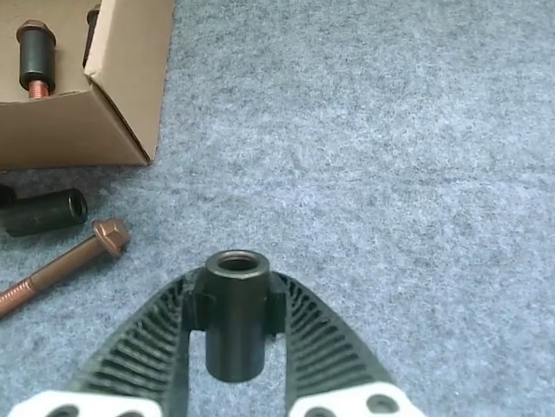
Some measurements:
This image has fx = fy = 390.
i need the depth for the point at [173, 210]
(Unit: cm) 20 centimeters
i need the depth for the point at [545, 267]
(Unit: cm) 18 centimeters
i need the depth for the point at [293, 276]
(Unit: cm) 18 centimeters
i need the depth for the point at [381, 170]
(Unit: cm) 20 centimeters
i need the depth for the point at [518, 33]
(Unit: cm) 23 centimeters
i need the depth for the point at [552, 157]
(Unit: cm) 20 centimeters
